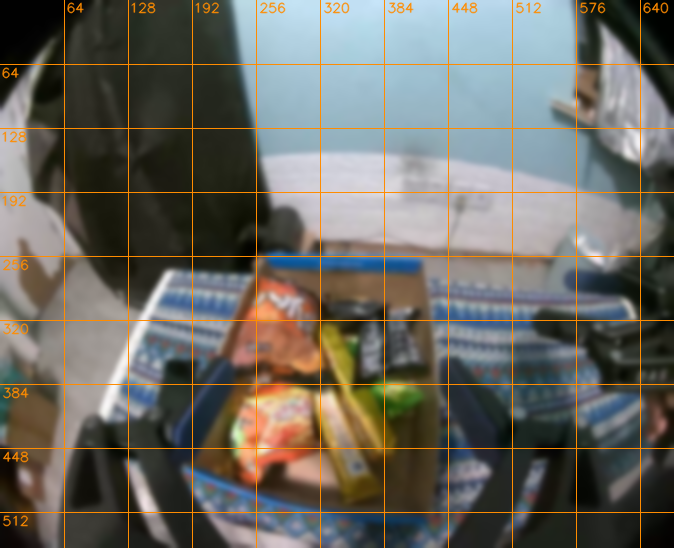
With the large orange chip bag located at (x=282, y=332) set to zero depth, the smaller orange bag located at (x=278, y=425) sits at -0.035 metres.
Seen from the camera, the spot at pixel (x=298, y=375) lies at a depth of 0.240 metres.
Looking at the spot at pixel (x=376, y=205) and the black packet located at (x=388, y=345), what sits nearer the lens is the black packet located at (x=388, y=345).
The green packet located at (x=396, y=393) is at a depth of 0.272 metres.
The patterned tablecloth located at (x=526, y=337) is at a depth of 0.351 metres.
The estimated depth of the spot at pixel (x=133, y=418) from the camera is 0.291 metres.
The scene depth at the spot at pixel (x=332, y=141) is 0.758 metres.
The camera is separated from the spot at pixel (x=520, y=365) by 0.322 metres.
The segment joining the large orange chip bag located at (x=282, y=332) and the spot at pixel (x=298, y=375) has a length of 0.047 metres.
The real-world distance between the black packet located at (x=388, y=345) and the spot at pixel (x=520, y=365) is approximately 0.254 metres.
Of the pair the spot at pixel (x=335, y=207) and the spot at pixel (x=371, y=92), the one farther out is the spot at pixel (x=335, y=207).
